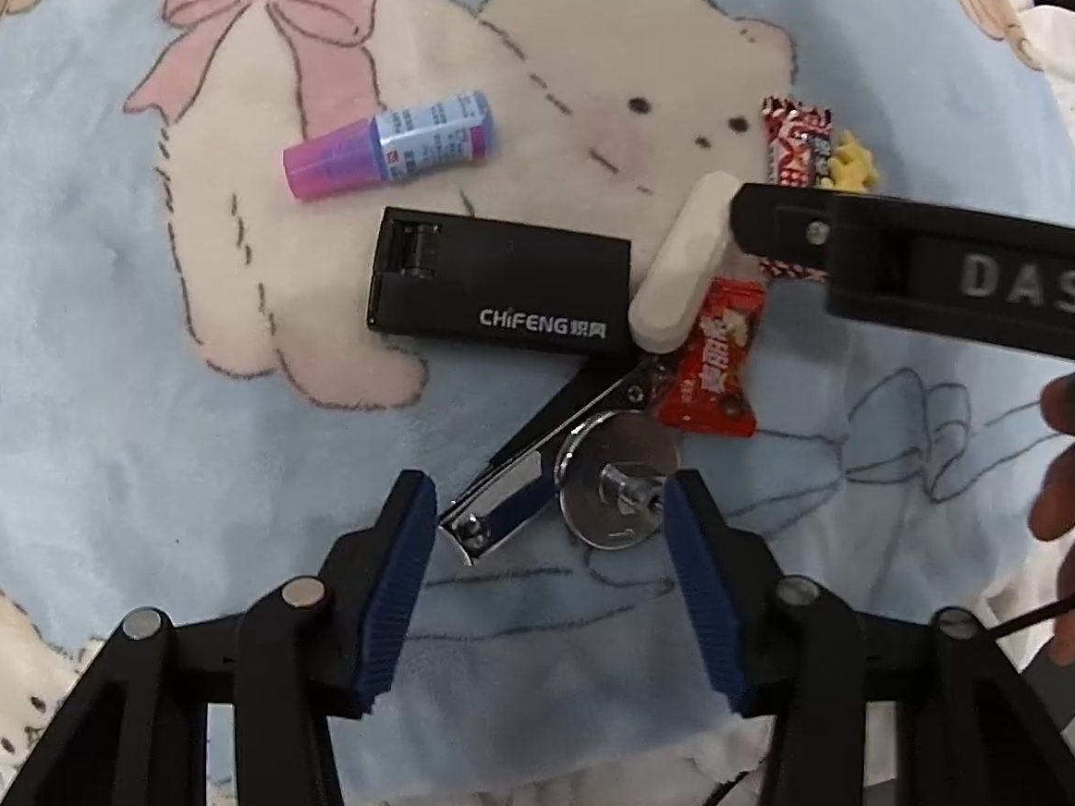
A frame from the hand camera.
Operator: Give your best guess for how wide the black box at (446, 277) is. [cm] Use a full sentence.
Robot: The real width of the black box at (446, 277) is roughly 3 cm.
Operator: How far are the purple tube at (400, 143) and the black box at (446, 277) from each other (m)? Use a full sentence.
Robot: In the real scene, the purple tube at (400, 143) and the black box at (446, 277) are separated by 0.04 m, point to point.
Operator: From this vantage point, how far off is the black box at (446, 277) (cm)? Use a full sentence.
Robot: From the lens, the black box at (446, 277) is about 14 cm away.
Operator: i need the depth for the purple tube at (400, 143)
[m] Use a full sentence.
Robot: The purple tube at (400, 143) appears at a camera distance of 0.13 m.
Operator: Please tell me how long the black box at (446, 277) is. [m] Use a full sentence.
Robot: The span of the black box at (446, 277) along its longest direction is 0.07 m.
